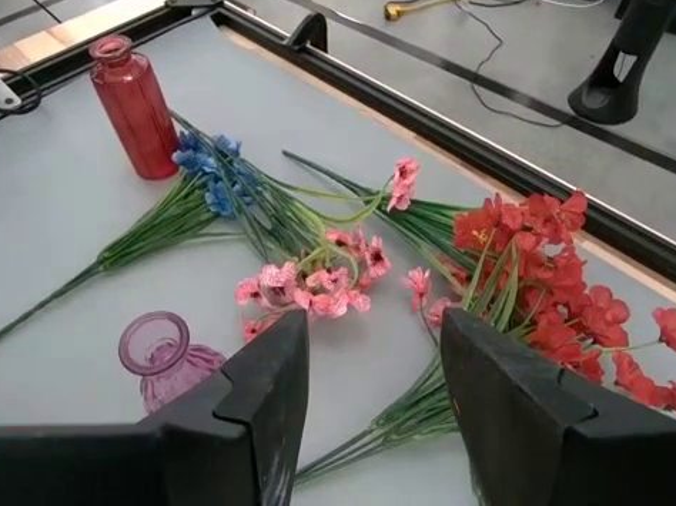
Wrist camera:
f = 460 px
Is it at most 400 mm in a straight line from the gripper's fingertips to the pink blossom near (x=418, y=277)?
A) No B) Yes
B
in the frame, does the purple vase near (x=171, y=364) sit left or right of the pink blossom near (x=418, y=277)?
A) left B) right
A
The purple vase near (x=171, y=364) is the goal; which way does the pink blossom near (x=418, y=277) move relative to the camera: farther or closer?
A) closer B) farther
A
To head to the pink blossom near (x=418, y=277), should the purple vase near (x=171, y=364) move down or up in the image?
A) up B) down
A
